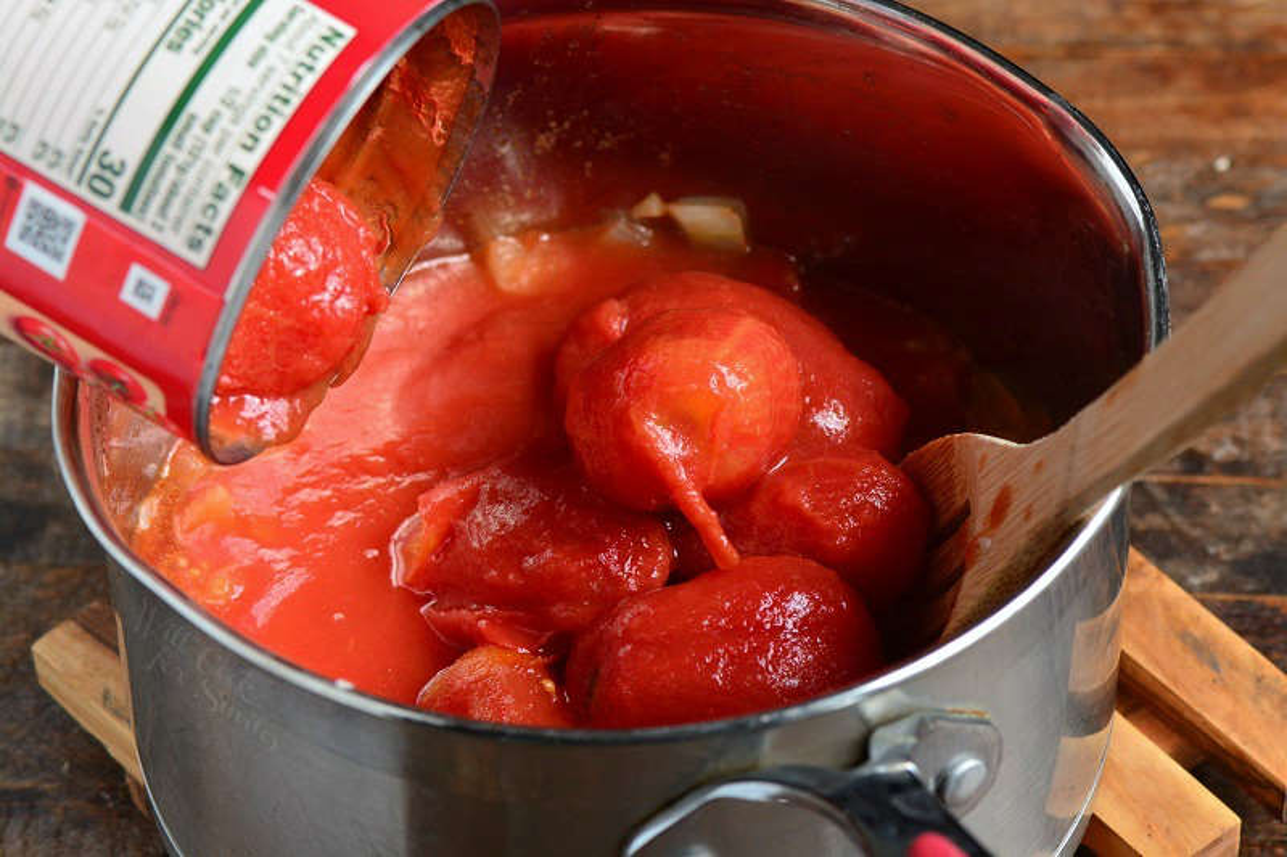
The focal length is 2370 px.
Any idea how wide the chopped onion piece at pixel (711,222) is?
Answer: About 0.010 meters
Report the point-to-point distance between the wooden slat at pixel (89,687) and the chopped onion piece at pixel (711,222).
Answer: About 0.153 meters
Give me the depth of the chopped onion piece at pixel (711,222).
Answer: About 0.479 meters
